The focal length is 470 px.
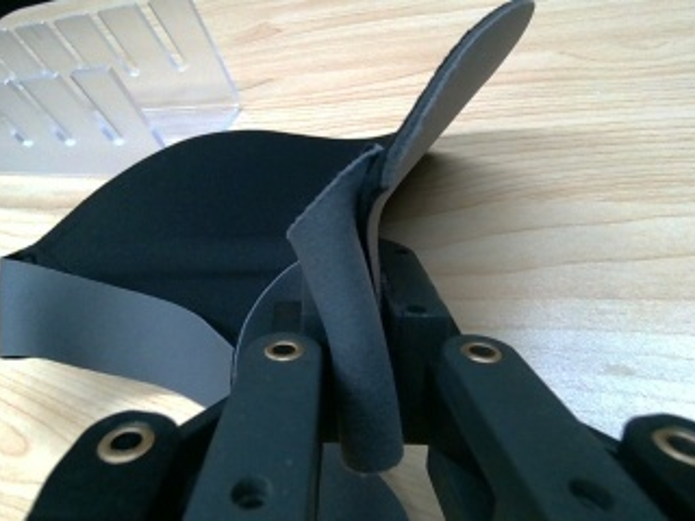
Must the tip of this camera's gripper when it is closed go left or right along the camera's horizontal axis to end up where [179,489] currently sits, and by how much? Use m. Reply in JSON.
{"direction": "left", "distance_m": 0.022}

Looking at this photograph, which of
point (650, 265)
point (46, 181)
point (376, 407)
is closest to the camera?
point (376, 407)

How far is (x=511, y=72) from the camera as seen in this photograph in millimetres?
226

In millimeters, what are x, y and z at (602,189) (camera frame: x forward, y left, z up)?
(172, -89, 25)

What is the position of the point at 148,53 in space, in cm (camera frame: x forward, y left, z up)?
(26.1, 11.4, 11.8)

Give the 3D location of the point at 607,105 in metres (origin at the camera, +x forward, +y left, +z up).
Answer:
(0.196, -0.104, 0.063)

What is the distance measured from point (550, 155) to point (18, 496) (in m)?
0.231

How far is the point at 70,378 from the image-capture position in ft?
0.600

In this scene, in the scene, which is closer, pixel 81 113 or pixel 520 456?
pixel 520 456

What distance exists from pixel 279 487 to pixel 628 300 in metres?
0.133

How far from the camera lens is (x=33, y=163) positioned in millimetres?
281

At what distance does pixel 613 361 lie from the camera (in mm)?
136

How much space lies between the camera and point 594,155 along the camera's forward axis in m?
0.182

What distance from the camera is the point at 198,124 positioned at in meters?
0.270

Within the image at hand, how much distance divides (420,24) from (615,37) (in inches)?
4.12

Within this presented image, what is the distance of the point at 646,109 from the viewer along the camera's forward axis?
189 millimetres

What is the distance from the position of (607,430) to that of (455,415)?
80 millimetres

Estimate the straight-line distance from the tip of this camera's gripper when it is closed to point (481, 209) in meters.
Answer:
0.087

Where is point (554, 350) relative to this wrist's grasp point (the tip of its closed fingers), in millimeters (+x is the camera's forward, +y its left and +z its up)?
(29, -59, -20)

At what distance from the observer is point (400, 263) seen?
109 millimetres

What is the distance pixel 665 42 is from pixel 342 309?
0.216 meters

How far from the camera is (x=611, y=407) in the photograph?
13.0cm

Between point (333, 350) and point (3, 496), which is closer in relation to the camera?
point (333, 350)

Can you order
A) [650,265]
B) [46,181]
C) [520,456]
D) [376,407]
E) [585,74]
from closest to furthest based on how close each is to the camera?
[520,456]
[376,407]
[650,265]
[585,74]
[46,181]

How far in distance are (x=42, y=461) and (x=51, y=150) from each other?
0.178 meters

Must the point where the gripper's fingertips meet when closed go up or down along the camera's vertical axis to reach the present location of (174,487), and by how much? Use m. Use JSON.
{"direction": "down", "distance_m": 0.022}
